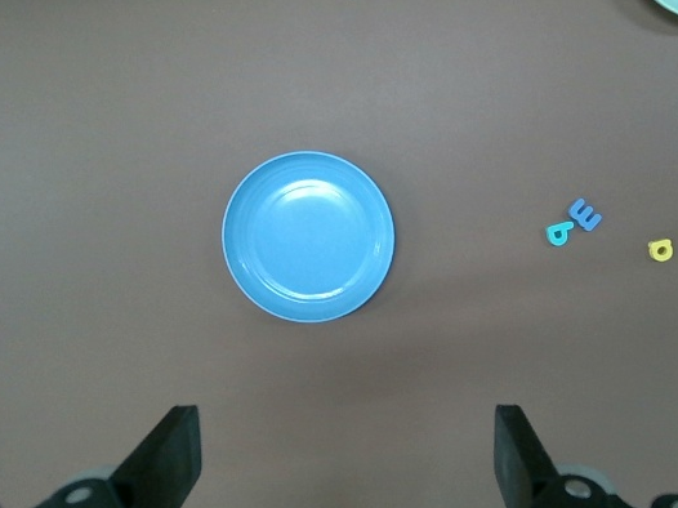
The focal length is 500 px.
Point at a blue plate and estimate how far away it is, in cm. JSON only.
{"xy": [308, 224], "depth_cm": 59.0}
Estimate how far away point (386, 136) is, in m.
0.584
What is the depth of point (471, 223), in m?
0.592
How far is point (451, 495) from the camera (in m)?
0.626
